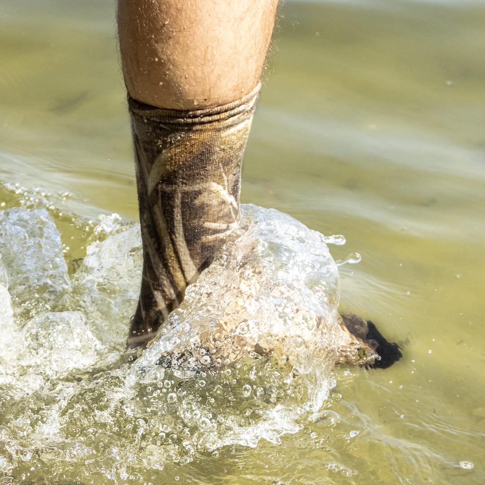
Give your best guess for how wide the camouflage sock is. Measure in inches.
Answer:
3.6
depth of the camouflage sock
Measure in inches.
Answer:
32.2
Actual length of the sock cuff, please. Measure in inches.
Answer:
4.0
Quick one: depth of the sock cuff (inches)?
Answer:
30.2
